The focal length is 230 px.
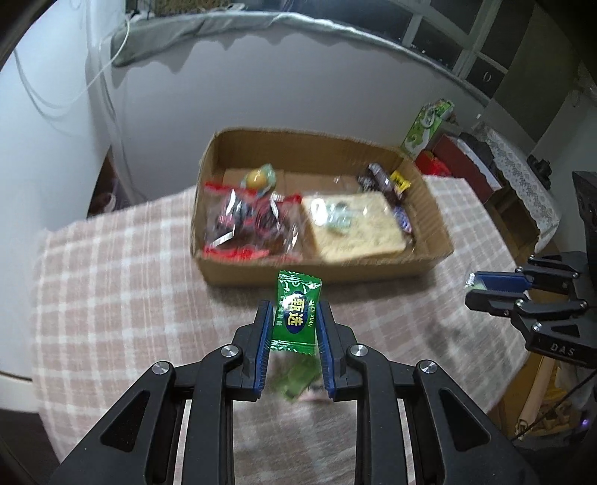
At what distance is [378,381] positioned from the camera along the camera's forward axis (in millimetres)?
60

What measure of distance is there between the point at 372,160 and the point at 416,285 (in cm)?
17.6

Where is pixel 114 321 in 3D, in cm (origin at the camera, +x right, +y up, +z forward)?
(-17.3, -7.0, 16.3)

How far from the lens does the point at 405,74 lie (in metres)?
0.542

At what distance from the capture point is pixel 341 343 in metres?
0.083

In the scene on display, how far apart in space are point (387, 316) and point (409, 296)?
4.3 cm

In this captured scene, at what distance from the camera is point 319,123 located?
0.675m

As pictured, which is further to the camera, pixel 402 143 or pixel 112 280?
pixel 402 143

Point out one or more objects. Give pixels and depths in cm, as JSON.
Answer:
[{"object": "green wrapped candy", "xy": [297, 312], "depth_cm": 12.0}, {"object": "checked tablecloth", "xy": [112, 291], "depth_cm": 17.6}, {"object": "cardboard box", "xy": [429, 261], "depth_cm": 19.8}, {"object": "flat pale cracker pack", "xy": [355, 224], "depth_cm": 22.3}]

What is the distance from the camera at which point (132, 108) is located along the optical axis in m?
0.405

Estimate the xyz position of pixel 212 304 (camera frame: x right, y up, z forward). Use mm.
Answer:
(-74, -52, 196)

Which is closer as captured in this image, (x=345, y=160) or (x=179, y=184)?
(x=345, y=160)

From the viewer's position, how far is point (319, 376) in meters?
0.179

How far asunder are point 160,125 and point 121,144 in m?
0.138

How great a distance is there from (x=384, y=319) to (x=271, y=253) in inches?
5.30

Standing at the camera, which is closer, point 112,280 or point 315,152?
point 112,280

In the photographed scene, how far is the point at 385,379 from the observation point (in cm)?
6.0

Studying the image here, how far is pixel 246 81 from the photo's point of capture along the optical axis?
0.477m
